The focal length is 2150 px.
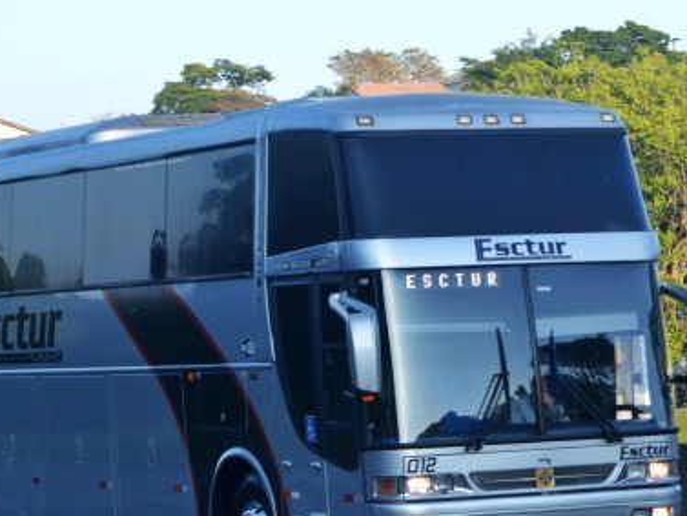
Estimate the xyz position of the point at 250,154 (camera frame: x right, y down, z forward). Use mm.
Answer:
(-703, -786, 16257)

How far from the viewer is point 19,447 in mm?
20090

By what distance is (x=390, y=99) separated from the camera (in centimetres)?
1560

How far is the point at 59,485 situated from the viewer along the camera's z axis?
19391 mm

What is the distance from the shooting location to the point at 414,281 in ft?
48.7

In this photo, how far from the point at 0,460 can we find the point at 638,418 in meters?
7.46

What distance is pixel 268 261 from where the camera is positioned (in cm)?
1584

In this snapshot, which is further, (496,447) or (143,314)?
(143,314)

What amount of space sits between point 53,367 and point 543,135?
5.73 metres

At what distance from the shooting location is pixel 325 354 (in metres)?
15.2

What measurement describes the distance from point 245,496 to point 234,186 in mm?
2381

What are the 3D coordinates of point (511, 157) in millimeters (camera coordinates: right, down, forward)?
(1216, -727, 15629)

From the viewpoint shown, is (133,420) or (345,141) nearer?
(345,141)

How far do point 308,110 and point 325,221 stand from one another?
920 millimetres

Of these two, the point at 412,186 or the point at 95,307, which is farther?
the point at 95,307

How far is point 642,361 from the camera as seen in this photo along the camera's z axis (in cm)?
1534

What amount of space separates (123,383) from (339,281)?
3865 mm

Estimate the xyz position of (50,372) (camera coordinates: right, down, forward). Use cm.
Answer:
(-266, 104, 1941)

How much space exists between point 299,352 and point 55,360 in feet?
14.4

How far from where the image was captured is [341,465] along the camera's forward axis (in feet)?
49.4

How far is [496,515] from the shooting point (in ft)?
48.4
